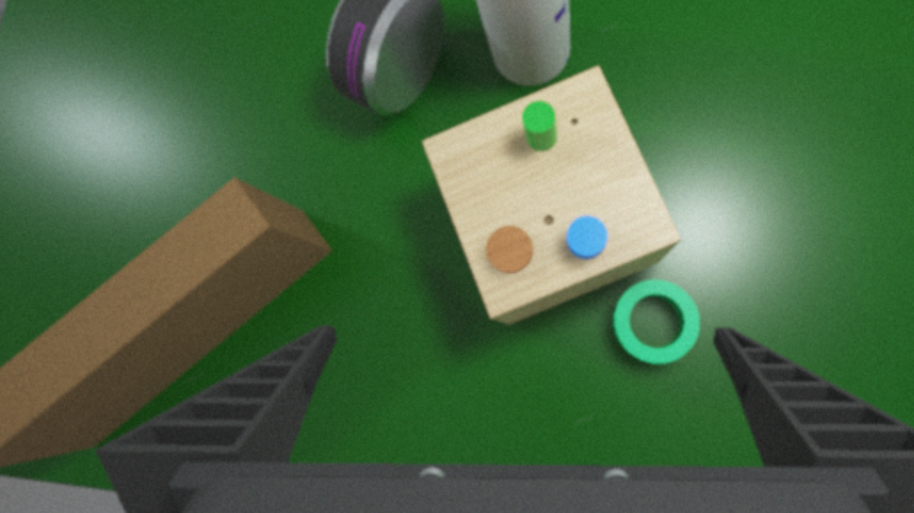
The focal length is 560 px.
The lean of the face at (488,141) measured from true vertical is 90°.
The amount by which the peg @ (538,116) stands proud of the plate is 2.7 centimeters.
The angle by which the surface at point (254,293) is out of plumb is 0°.
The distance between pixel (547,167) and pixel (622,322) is 10.6 centimeters.
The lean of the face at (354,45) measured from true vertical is 59°.
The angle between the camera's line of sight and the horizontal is 75°.
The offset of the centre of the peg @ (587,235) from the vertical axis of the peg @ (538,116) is 6.0 centimeters.
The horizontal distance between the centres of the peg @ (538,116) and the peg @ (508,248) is 6.3 centimeters.
